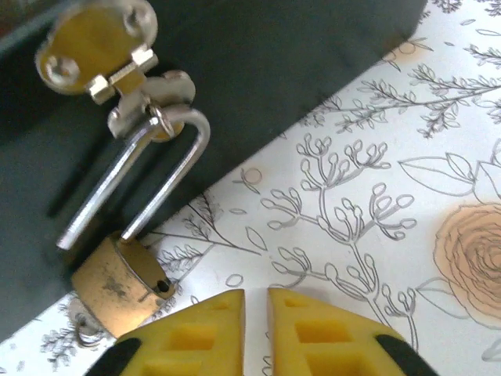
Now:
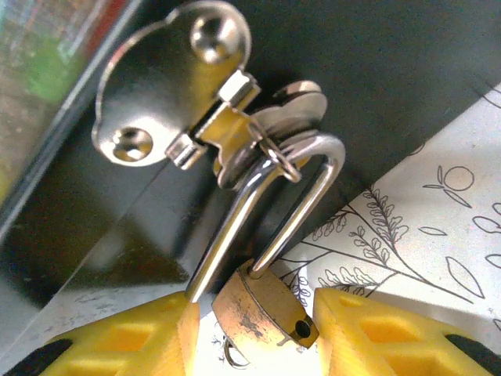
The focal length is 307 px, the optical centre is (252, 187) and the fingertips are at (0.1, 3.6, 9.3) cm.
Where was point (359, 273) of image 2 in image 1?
[188, 248]
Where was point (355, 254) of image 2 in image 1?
[186, 235]
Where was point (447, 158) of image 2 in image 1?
[246, 164]
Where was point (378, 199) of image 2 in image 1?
[204, 194]
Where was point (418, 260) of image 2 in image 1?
[229, 232]
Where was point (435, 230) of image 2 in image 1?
[239, 210]
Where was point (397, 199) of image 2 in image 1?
[216, 192]
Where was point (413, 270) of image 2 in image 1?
[226, 240]
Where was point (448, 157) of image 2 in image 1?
[247, 163]
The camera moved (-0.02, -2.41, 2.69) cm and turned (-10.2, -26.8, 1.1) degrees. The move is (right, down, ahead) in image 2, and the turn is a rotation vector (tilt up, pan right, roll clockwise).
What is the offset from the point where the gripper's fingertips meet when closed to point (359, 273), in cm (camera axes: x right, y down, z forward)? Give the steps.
Match in image 1: (188, 248)
Lens distortion: small
Corrected for the turn = (188, 248) rotated by (10.2, 26.8, -1.1) degrees = (335, 192)
Shift in y = 192 - 273 = -81 px
Pixels from centre = 192 - 187 = 5 px
Depth = (focal length * move down - pixels from centre * move ahead) / shift = (307 * (-2.41) - 5 * 2.69) / (-81) = (-739.87 - 13.45) / (-81) = -753.32 / (-81) = 9.3 cm
Right of the camera = (x - centre x) * depth / focal length = (359 - 252) * 9.3 / 307 = 3.2 cm
Down from the camera = (y - centre y) * depth / focal length = (273 - 187) * 9.3 / 307 = 2.6 cm
From the fingertips = (right, down, depth) - fingertips = (3.2, 2.6, 9.3) - (0.1, 3.6, 9.3) = (3.1, -1.0, 0.0) cm
Is that point where the fingertips would close? maybe
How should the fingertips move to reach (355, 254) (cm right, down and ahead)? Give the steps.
Match in image 1: (186, 235)
Lens distortion: small
Corrected for the turn = (186, 235) rotated by (10.2, 26.8, -1.1) degrees = (333, 179)
Shift in y = 179 - 254 = -75 px
Pixels from centre = 179 - 187 = -8 px
Depth = (focal length * move down - pixels from centre * move ahead) / shift = (307 * (-2.41) - (-8) * 2.69) / (-75) = (-739.87 - (-21.52)) / (-75) = -718.35 / (-75) = 9.6 cm
Right of the camera = (x - centre x) * depth / focal length = (355 - 252) * 9.6 / 307 = 3.2 cm
Down from the camera = (y - centre y) * depth / focal length = (254 - 187) * 9.6 / 307 = 2.1 cm
From the fingertips = (right, down, depth) - fingertips = (3.2, 2.1, 9.6) - (0.1, 3.6, 9.3) = (3.1, -1.5, 0.3) cm
Is that point where the fingertips would close? maybe
